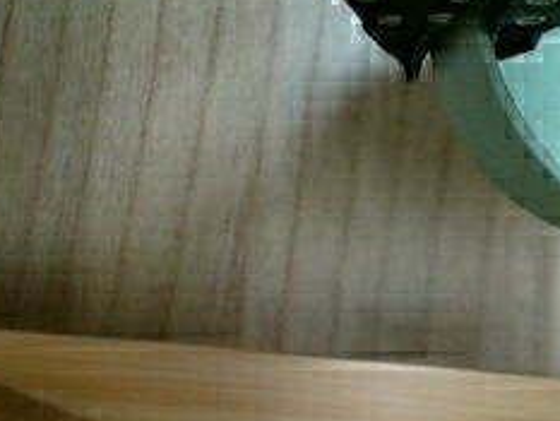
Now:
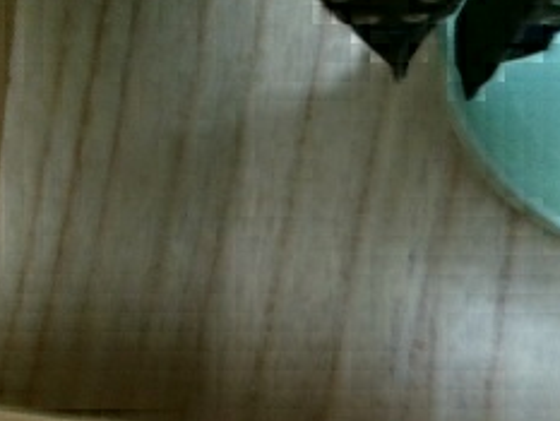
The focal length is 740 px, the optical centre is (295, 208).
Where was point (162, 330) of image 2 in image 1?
[33, 280]
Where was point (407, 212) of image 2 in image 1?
[222, 189]
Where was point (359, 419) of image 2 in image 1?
[187, 341]
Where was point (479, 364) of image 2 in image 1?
[273, 298]
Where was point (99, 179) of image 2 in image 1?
out of view
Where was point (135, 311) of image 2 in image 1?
[11, 266]
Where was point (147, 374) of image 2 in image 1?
[22, 314]
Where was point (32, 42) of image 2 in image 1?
out of view
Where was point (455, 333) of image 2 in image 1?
[256, 276]
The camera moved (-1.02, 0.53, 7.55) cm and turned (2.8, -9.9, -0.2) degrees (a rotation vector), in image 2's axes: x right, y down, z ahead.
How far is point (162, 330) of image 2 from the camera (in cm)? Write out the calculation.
Same point in image 1: (33, 280)
Lens distortion: small
Without the rotation = (33, 280) rotated by (-2.8, 9.9, 0.2) degrees = (169, 312)
Parallax in y = 312 - 330 = -18 px
Pixels from centre = 312 - 208 = 104 px
Depth = (focal length * move down - pixels from centre * move ahead) / parallax = (740 * 0.53 - 104 * 7.55) / (-18) = (392.2 - 785.2) / (-18) = -393 / (-18) = 21.8 cm
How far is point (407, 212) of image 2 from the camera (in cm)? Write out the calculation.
Same point in image 1: (222, 189)
Lens distortion: small
Without the rotation = (222, 189) rotated by (-2.8, 9.9, 0.2) degrees = (350, 225)
Parallax in x = 350 - 407 = -57 px
Pixels from centre = 350 - 295 = 55 px
Depth = (focal length * move right - pixels from centre * move ahead) / parallax = (740 * (-1.02) - 55 * 7.55) / (-57) = (-754.8 - 415.25) / (-57) = -1170.05 / (-57) = 20.5 cm
